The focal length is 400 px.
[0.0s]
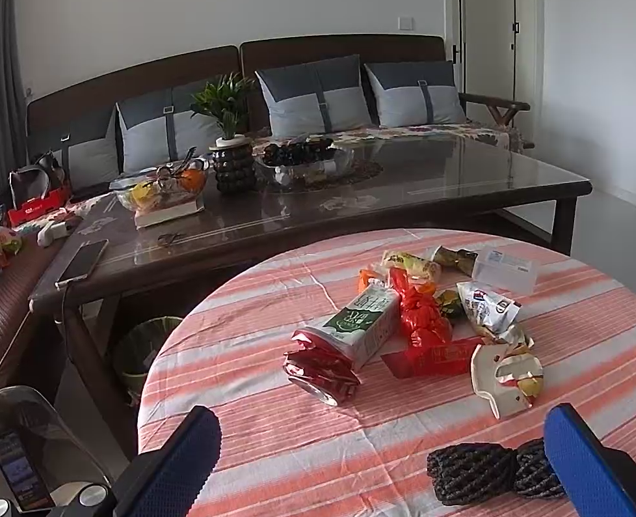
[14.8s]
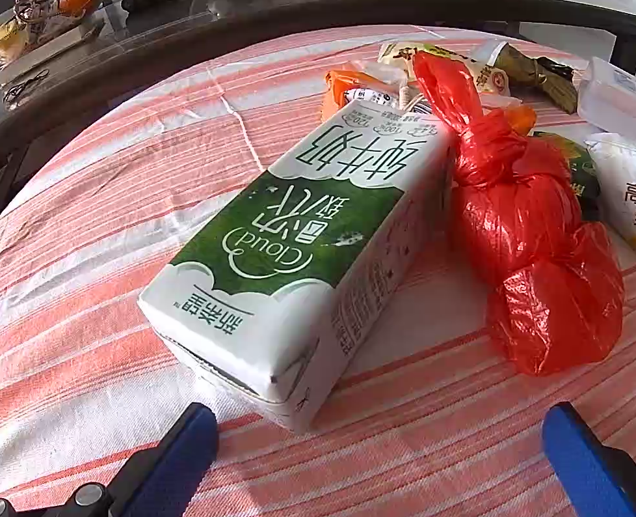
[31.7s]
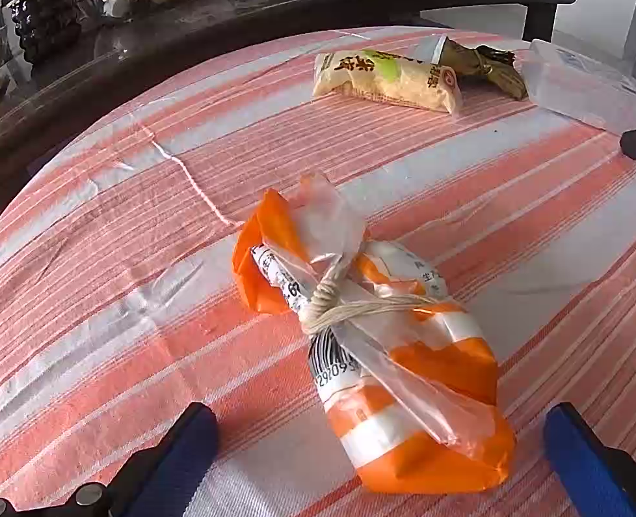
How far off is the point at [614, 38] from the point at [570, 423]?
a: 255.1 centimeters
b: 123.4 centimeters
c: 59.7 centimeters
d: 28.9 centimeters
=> a
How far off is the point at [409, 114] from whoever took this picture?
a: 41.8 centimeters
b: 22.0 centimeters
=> b
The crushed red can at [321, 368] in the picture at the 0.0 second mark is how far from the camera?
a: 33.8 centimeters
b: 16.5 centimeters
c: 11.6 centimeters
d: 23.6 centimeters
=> a
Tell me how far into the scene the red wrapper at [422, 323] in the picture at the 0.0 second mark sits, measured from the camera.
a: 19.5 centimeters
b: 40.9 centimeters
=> b
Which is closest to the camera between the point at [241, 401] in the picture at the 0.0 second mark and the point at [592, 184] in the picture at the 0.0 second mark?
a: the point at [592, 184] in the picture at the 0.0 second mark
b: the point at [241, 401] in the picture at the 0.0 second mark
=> b
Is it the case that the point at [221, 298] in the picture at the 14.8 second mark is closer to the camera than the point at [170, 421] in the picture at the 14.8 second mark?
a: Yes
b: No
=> a
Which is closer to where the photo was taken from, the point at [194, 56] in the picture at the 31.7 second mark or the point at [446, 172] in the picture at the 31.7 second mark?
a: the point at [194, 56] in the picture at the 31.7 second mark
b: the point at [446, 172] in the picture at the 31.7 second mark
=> b
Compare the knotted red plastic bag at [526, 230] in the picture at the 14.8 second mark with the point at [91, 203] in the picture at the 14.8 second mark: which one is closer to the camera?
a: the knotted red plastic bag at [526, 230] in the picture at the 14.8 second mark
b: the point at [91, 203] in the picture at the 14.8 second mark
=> a
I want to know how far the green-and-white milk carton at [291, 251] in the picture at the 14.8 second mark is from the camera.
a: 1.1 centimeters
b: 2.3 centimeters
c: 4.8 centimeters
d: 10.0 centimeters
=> d
